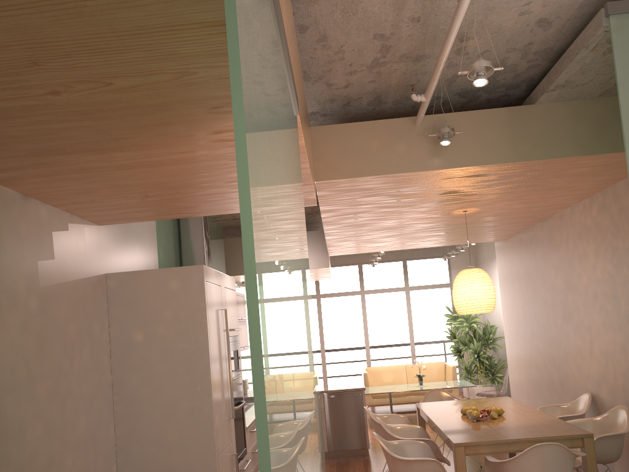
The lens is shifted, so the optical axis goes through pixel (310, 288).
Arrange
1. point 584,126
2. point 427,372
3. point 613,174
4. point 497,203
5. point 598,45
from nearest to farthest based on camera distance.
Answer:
point 598,45 → point 584,126 → point 613,174 → point 497,203 → point 427,372

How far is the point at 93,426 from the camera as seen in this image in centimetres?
355

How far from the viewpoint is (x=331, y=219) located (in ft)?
17.3

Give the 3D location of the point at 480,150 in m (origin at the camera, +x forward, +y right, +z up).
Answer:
(3.81, 1.19, 0.97)

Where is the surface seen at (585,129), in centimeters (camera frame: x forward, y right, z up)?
(378, 191, 111)

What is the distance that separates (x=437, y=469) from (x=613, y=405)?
2.13 metres

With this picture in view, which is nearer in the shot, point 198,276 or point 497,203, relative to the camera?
point 198,276

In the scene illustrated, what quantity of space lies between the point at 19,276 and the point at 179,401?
1445 mm

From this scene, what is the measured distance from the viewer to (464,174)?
13.1 feet

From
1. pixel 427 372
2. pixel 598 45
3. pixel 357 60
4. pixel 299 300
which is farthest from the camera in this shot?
pixel 427 372

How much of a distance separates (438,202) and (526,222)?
6.95 ft

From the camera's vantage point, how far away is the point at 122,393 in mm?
3888

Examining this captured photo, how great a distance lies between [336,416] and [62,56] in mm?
6217

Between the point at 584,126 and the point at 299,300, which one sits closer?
the point at 299,300

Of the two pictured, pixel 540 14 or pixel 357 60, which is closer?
pixel 540 14

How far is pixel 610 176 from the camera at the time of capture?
175 inches

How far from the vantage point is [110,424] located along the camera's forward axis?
150 inches

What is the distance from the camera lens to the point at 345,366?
40.5 ft

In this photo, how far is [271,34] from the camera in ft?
3.88

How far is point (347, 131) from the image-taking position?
387 centimetres

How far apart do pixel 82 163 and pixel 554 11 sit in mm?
2651

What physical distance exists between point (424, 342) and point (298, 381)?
37.9 feet

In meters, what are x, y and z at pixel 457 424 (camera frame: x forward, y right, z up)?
(4.76, 1.29, -1.19)
